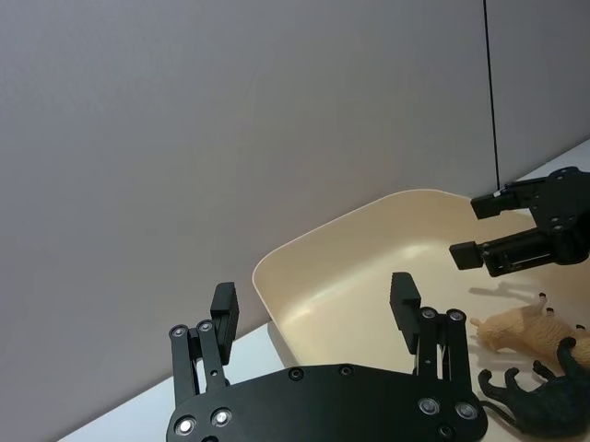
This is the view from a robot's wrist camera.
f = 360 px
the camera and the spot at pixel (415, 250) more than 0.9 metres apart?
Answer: No
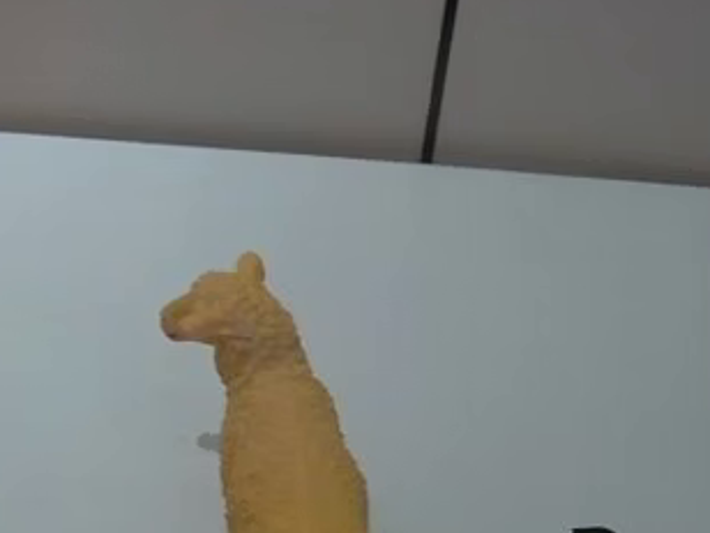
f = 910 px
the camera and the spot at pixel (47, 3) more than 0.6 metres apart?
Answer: No
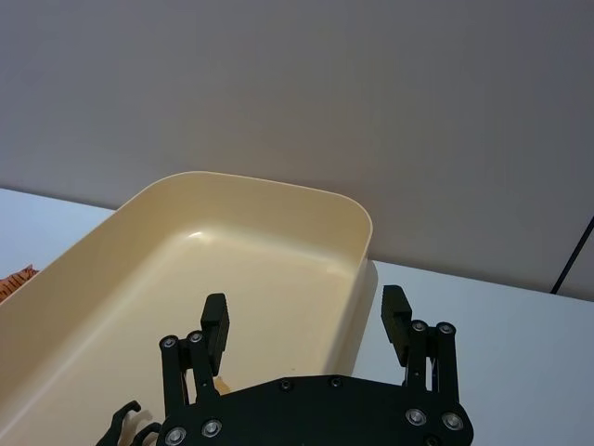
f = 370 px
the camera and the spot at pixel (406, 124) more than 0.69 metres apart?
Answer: No
